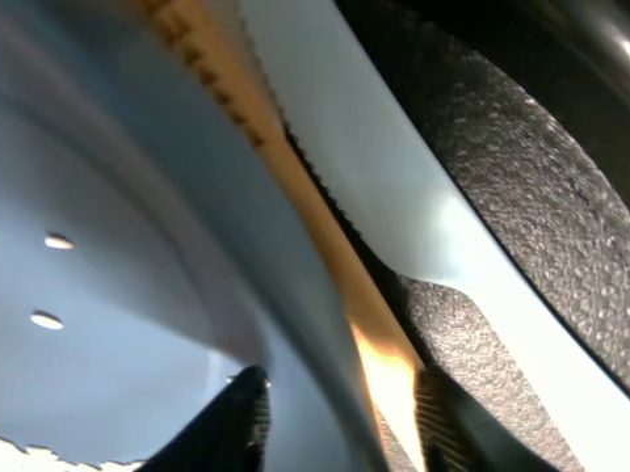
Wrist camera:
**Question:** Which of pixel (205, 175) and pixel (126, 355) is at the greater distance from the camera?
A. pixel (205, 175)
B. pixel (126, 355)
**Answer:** B.

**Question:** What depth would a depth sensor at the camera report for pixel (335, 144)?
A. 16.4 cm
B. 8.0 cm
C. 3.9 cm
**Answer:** B.

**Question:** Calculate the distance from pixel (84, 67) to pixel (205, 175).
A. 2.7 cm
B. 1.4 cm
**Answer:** A.

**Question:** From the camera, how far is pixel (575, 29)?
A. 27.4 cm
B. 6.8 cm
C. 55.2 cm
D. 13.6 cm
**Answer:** B.

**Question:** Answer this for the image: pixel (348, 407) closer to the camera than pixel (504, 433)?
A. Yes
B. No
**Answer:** B.

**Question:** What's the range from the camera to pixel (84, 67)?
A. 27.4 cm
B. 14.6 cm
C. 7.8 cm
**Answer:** C.

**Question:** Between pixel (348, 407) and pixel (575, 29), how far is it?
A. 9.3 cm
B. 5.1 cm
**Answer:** A.

